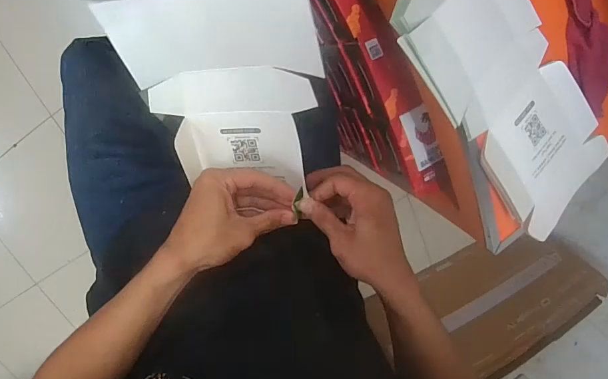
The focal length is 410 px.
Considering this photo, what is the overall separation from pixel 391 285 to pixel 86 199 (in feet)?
1.255

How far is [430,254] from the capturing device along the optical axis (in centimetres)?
151.0

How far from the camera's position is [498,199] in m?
0.442

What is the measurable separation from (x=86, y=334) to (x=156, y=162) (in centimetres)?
21.7

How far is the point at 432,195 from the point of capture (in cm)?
59.3

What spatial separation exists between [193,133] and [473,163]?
30.4 centimetres

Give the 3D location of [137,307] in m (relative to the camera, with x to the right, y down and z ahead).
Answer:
(-0.144, 0.105, 0.328)

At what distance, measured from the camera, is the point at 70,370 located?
30.1cm

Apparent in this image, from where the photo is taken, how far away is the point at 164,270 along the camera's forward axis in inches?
13.40

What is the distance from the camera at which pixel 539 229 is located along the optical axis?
42.2 centimetres

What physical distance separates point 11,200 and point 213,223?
3.333ft

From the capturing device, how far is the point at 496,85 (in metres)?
0.398

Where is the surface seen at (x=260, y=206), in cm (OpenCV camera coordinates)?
(-4.5, 1.7, 41.8)

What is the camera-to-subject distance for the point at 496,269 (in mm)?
1365

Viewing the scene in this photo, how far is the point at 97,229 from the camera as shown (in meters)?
0.463

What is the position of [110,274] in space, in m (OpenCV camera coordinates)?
(-0.235, 0.104, 0.454)
